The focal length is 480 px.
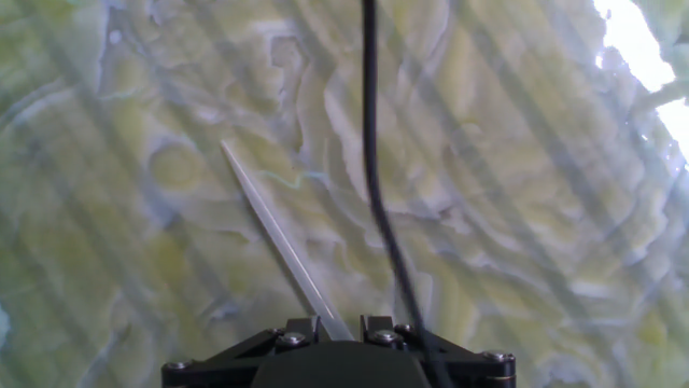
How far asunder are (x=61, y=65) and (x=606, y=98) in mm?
301

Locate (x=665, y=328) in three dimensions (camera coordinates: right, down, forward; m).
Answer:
(0.175, 0.076, 0.268)

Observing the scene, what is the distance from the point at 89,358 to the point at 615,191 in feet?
1.005

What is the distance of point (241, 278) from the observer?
27.3 cm

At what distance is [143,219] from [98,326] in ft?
0.214

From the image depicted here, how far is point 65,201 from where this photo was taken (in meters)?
0.274

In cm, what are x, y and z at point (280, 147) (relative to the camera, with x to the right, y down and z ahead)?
(-3.8, -2.4, 27.1)

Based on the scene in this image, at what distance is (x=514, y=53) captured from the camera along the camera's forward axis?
26.7 centimetres

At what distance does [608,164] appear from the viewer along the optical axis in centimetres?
26.7

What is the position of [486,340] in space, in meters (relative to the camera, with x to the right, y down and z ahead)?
(0.076, 0.083, 0.270)

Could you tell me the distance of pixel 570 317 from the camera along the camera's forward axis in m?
0.269

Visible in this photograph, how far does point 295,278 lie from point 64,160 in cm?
14.5

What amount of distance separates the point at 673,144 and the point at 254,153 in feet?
0.754

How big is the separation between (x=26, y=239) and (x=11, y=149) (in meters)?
0.051

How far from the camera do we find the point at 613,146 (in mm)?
267

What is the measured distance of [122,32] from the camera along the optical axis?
27.1 centimetres

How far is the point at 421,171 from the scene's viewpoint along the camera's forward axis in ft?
0.884

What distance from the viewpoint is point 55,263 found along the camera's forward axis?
275 mm
